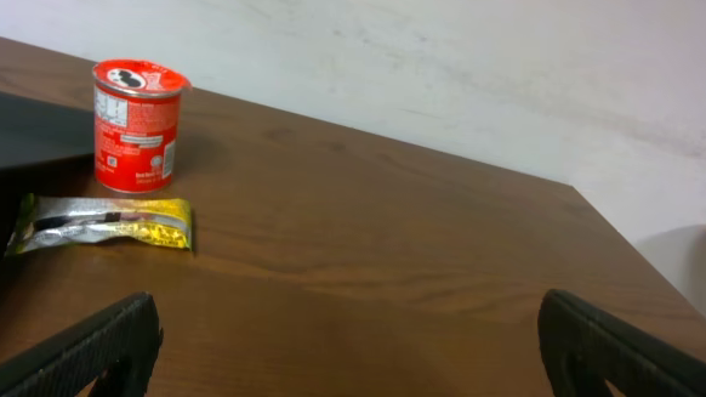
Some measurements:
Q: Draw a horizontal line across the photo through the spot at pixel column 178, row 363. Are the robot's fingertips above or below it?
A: above
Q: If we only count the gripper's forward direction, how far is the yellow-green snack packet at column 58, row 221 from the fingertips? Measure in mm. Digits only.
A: 170
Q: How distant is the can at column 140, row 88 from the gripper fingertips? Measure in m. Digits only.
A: 0.298
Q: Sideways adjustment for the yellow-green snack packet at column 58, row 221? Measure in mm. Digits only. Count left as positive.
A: 206
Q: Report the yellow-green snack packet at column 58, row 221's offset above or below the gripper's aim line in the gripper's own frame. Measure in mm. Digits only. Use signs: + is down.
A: 76
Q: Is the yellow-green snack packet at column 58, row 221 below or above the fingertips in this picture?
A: above
